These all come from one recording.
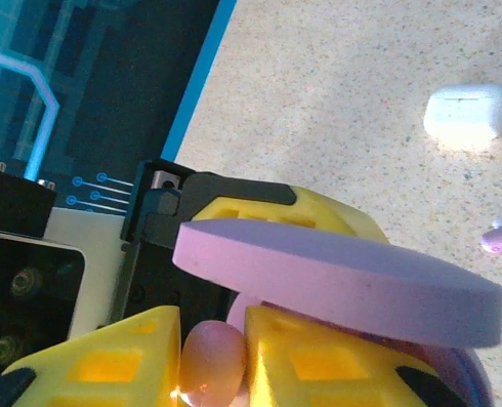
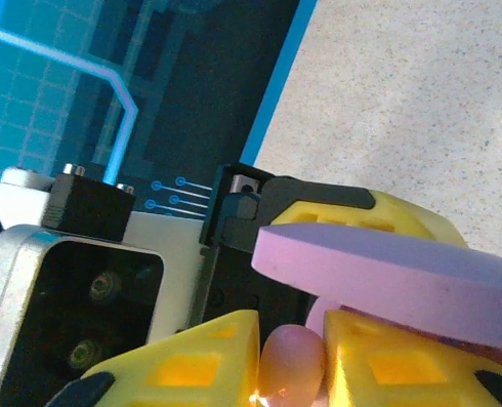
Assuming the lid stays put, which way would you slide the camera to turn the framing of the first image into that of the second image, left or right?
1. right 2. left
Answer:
2.
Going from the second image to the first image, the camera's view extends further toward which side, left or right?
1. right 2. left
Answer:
1.
